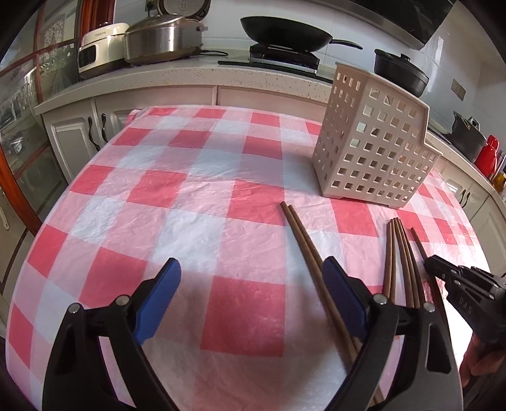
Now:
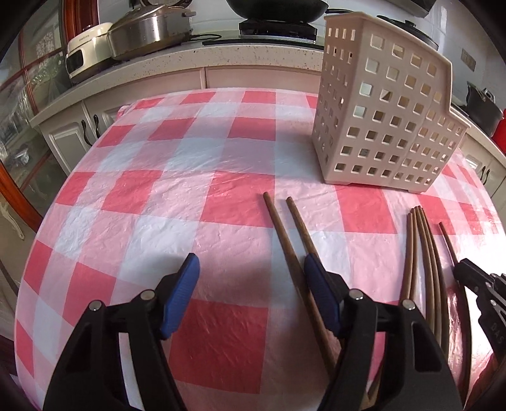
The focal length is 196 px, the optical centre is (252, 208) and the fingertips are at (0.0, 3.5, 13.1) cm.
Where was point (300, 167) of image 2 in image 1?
[303, 183]
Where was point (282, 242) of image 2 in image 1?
[297, 238]
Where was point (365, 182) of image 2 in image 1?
[354, 197]
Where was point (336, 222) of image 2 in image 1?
[332, 225]
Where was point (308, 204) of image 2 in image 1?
[311, 211]
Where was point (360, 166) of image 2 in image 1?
[351, 184]
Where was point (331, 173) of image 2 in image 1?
[328, 188]
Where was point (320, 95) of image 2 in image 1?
[323, 126]
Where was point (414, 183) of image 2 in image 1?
[393, 200]
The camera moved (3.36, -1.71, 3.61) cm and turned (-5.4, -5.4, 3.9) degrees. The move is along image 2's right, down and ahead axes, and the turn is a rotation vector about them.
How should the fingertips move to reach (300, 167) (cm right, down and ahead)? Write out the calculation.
Match in image 1: (303, 183)
Lens distortion: small
With the camera's turn undone = (303, 183) rotated by (5.4, 5.4, -3.9) degrees = (322, 159)
Parallax in x = 322 - 300 = 22 px
Pixels from centre = 322 - 252 = 70 px
Depth = (focal length * move right - pixels from centre * move ahead) / parallax = (196 * 3.36 - 70 * 3.61) / 22 = (658.56 - 252.7) / 22 = 405.86 / 22 = 18.4 cm
Right of the camera: about 4.7 cm
Down from the camera: about -4.0 cm
From the fingertips = (right, down, depth) - fingertips = (4.7, -4.0, 18.4) - (0.0, 3.5, 13.1) = (4.7, -7.5, 5.3) cm
If I closed now, would that point be between the fingertips? no
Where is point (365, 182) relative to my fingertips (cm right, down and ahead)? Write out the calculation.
Match in image 1: (354, 197)
Lens distortion: significant, but it mostly cancels in the depth
With the camera's turn undone = (354, 197) rotated by (5.4, 5.4, -3.9) degrees = (378, 169)
Parallax in x = 378 - 365 = 13 px
Pixels from centre = 378 - 252 = 126 px
Depth = (focal length * move right - pixels from centre * move ahead) / parallax = (196 * 3.36 - 126 * 3.61) / 13 = (658.56 - 454.86) / 13 = 203.7 / 13 = 15.7 cm
Right of the camera: about 10.4 cm
Down from the camera: about -2.3 cm
From the fingertips = (right, down, depth) - fingertips = (10.4, -2.3, 15.7) - (0.0, 3.5, 13.1) = (10.4, -5.8, 2.6) cm
If I closed now, would that point be between the fingertips? no
